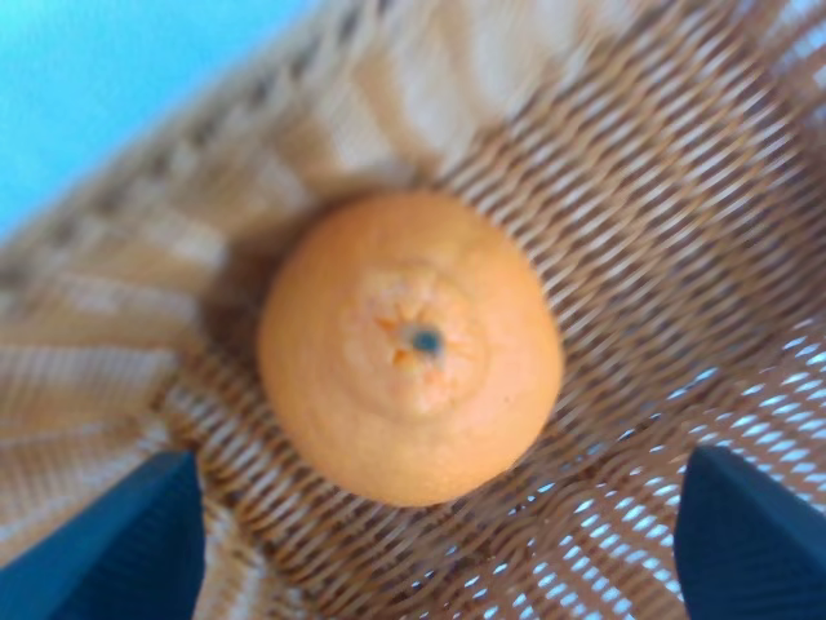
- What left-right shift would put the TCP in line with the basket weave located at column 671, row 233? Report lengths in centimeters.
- Right by 7.9 cm
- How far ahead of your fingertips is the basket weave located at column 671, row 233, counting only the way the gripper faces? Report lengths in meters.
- 0.142 m
